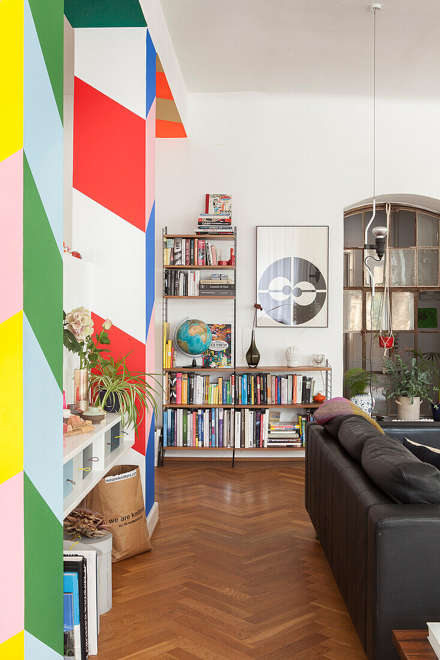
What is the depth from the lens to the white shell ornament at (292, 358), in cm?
502.7
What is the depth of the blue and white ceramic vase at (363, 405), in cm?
511.7
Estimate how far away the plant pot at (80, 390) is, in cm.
265.8
